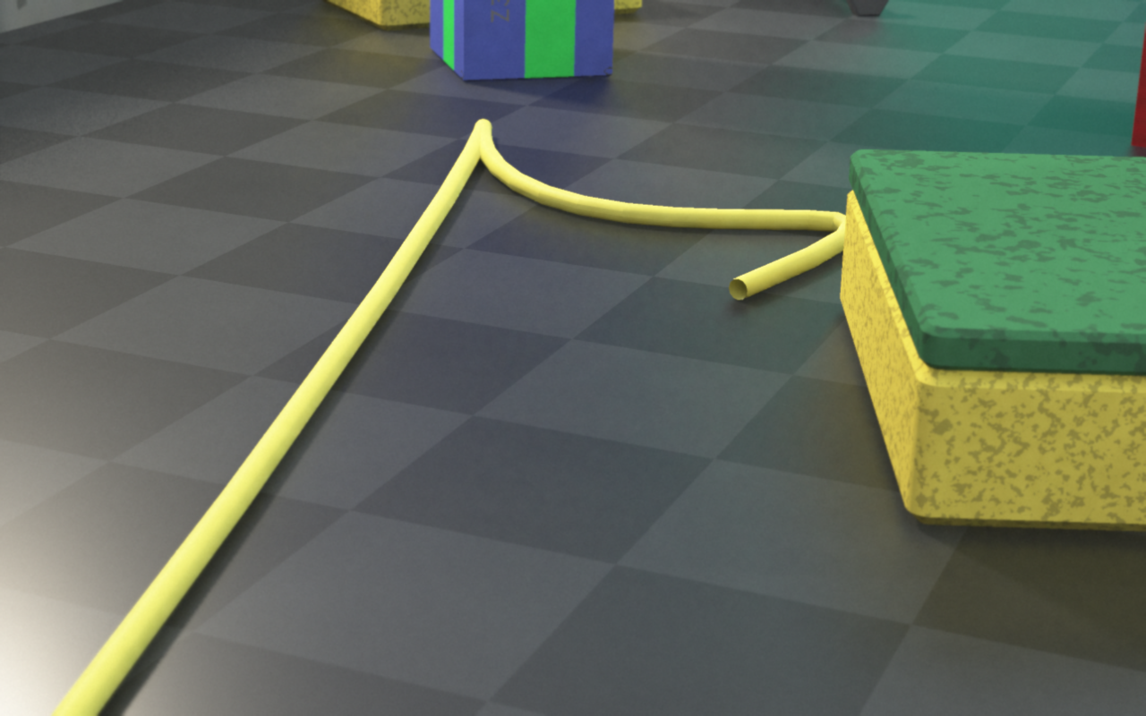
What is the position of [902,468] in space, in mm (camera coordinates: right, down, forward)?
(46, 16, 286)

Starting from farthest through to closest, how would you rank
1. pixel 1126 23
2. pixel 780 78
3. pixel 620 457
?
pixel 1126 23 → pixel 780 78 → pixel 620 457

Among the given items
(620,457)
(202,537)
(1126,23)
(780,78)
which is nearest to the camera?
(202,537)

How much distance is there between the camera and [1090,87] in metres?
0.553

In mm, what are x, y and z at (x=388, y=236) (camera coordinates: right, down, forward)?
(-37, -24, 406)

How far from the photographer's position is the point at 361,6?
0.614 metres

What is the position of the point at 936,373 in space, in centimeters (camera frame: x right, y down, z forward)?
(4.9, 0.2, 27.4)

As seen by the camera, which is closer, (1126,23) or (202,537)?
(202,537)

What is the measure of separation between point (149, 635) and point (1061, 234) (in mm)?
154

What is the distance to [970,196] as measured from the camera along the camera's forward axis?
334mm

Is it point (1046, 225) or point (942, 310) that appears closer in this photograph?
point (942, 310)

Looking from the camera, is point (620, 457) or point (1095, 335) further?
point (620, 457)

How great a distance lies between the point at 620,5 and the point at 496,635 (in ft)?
1.360

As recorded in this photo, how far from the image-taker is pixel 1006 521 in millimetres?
280

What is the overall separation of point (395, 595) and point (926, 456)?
75mm

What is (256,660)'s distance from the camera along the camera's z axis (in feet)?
0.791

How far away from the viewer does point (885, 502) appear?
0.948 ft

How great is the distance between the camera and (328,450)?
302 mm

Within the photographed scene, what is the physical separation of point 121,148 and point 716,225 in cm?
14.5

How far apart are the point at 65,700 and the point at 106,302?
0.150 meters

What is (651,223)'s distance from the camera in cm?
41.6

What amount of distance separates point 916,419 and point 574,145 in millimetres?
216

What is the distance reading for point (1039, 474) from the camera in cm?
27.7
